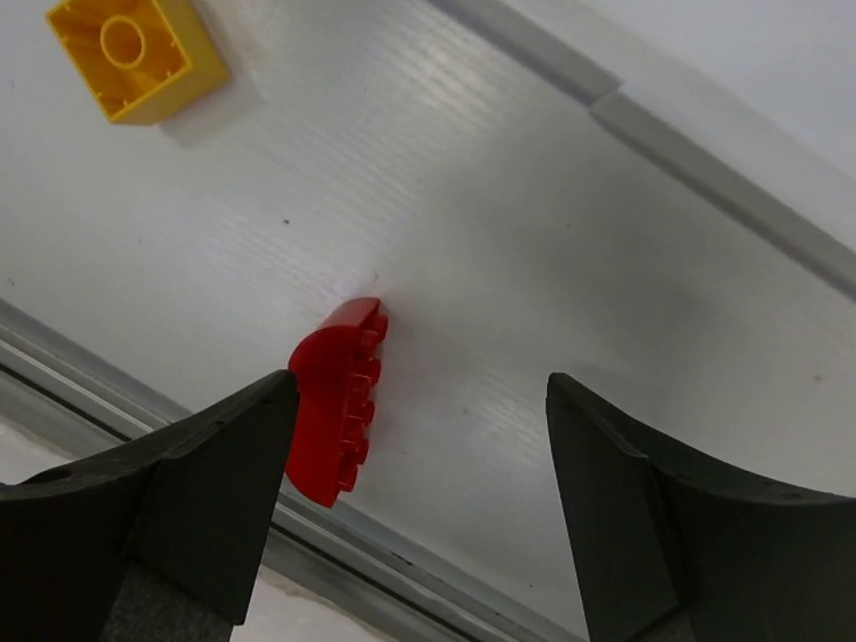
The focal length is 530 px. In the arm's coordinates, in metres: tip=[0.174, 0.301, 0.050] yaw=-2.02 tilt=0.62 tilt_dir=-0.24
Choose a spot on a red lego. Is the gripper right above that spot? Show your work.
Red lego: pixel (335, 364)
Where the gripper would land: (437, 347)
Error right in the picture ≈ -0.025 m
Error up in the picture ≈ 0.003 m
Picture right, in the arm's axes = (cos(yaw), sin(yaw)) = (cos(-2.02), sin(-2.02)) = (-0.434, -0.901)
Picture up, in the arm's axes = (-sin(yaw), cos(yaw)) = (0.901, -0.434)
Move = error right × picture right + error up × picture up = -0.025 × (-0.434, -0.901) + 0.003 × (0.901, -0.434) = (0.014, 0.021) m
Goal = tip + move = (0.174, 0.301) + (0.014, 0.021) = (0.188, 0.322) m
Distance to move = √(0.014² + 0.021²) = 0.025 m
Lined up (within 0.02 m)? 0.025 ≥ 0.02, so no
